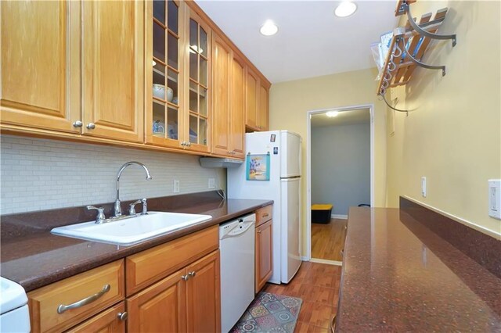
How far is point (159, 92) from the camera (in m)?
1.49
